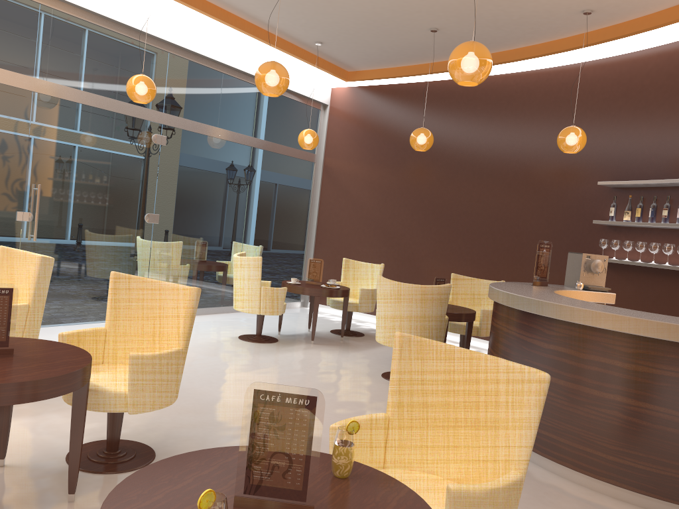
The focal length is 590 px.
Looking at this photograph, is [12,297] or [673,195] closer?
[12,297]

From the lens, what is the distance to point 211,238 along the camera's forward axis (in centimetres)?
832

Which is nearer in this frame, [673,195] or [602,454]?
[602,454]

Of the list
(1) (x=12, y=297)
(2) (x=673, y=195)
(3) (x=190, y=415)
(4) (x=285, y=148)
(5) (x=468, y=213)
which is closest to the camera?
(1) (x=12, y=297)

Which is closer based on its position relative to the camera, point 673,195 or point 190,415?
point 190,415

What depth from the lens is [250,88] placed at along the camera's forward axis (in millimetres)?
8607

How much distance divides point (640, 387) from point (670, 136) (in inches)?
155

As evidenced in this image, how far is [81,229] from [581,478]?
5645 mm

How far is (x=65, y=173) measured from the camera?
21.2 ft

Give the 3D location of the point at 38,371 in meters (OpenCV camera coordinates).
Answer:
(-1.29, 0.50, 2.53)

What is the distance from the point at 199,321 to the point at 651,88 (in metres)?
6.13

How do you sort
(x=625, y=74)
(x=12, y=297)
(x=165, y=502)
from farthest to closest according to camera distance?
(x=625, y=74)
(x=12, y=297)
(x=165, y=502)

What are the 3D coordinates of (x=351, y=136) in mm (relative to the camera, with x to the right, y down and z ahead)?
(193, -1970, 9786)

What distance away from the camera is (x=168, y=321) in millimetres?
3586

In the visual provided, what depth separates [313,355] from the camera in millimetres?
6507

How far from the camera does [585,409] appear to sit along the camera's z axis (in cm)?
362

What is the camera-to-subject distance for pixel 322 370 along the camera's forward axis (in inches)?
232

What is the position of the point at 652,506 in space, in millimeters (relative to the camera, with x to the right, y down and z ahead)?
(1804, 1456, 3393)

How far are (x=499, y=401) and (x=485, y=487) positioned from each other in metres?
0.48

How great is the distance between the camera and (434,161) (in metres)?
8.85

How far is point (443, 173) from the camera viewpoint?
28.7 feet

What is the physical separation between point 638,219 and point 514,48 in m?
2.80

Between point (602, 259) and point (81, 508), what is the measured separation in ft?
15.7
